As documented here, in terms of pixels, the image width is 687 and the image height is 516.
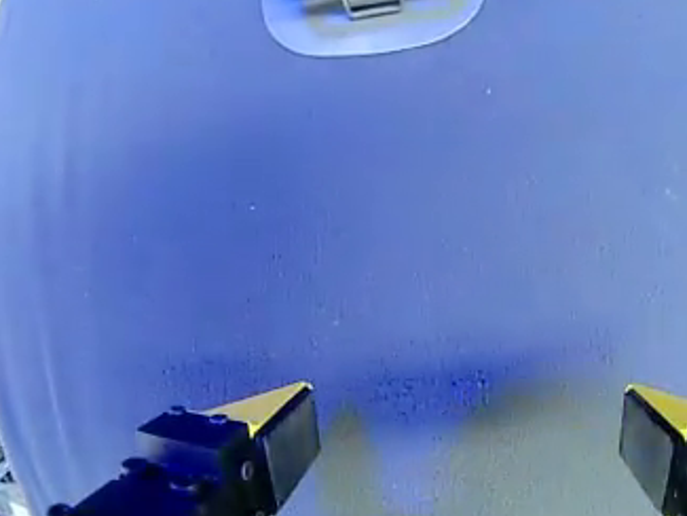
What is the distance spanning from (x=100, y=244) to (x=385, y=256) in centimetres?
11.5

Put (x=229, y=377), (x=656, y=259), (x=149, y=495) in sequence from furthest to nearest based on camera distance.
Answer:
(x=229, y=377) → (x=656, y=259) → (x=149, y=495)

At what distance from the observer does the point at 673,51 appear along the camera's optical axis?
0.11 metres

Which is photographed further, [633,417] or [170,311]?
[170,311]

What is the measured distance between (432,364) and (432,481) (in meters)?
0.04

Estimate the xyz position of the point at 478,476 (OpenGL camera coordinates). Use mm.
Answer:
(41, -75, -134)

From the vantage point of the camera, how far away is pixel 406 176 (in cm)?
13.6

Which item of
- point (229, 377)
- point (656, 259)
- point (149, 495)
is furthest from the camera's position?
point (229, 377)

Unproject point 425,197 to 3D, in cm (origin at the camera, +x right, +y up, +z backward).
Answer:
(2.5, 1.9, -13.4)

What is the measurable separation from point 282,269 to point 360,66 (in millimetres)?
71

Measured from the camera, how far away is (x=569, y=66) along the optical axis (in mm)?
123

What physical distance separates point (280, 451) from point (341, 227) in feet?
0.24

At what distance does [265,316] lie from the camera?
0.480ft

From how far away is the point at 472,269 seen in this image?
0.13 meters

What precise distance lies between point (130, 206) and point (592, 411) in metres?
0.18

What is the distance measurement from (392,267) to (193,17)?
12.4cm

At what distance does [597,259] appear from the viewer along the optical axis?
123 millimetres

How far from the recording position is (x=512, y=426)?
0.13 m

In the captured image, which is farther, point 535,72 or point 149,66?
point 149,66

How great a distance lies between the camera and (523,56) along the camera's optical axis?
127 mm

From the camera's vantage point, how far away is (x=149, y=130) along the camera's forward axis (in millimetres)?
155

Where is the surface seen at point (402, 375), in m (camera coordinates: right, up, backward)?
(0.018, -0.037, -0.137)

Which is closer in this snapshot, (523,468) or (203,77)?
(523,468)
